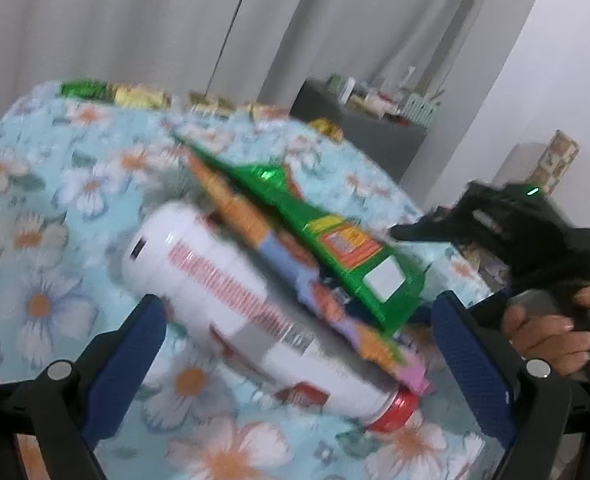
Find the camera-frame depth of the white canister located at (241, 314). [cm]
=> Roughly 18.6 cm.
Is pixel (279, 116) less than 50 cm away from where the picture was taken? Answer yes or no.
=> No.
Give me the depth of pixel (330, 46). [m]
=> Roughly 1.318 m.
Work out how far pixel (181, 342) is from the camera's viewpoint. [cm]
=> Roughly 20.8 cm.
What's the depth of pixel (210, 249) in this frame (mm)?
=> Roughly 194 mm.
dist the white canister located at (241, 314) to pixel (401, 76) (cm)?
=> Roughly 161.0 cm.
